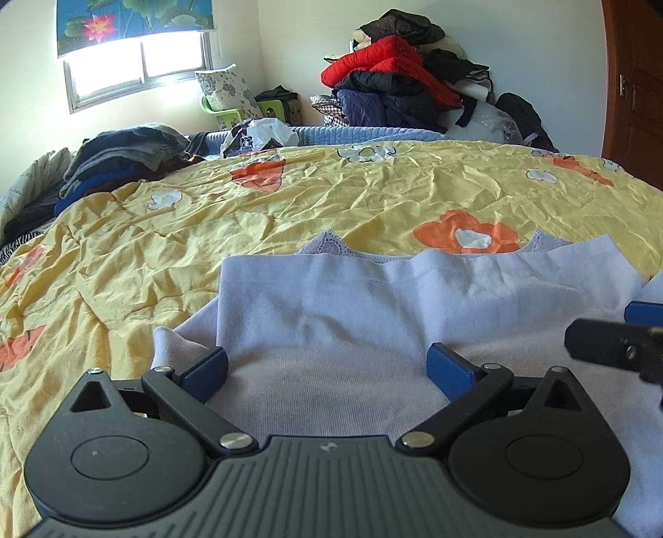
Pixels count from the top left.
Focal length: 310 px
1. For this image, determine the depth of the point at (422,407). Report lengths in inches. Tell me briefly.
Looks like 4.9 inches.
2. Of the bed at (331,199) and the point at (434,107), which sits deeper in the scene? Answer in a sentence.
The point at (434,107) lies farther out.
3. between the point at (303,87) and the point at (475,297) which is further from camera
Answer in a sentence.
The point at (303,87) is deeper.
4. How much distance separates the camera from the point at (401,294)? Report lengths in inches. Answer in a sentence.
It's 7.7 inches away.
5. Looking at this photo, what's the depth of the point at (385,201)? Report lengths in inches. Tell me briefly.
Roughly 13.0 inches from the viewpoint.
